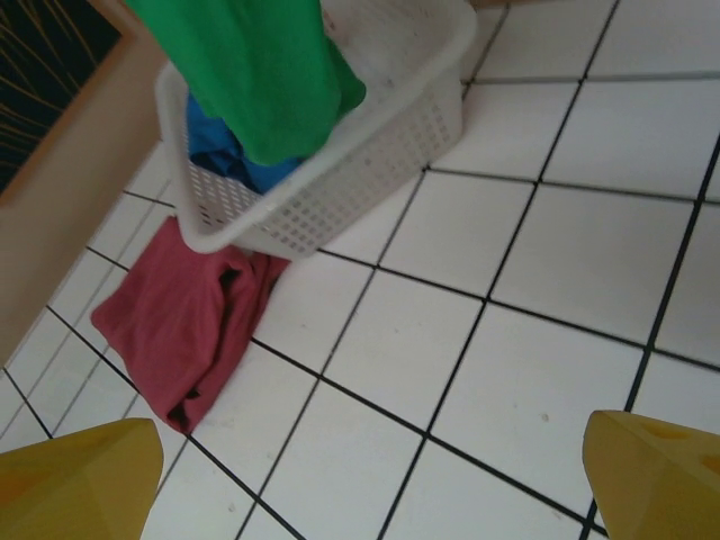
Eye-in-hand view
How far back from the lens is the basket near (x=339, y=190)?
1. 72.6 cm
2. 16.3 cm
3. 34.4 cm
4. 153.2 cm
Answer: 3. 34.4 cm
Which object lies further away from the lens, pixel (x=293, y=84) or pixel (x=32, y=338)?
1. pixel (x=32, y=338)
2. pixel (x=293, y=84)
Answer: 1. pixel (x=32, y=338)
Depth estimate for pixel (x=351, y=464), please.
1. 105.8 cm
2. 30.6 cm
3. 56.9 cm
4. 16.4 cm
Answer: 2. 30.6 cm
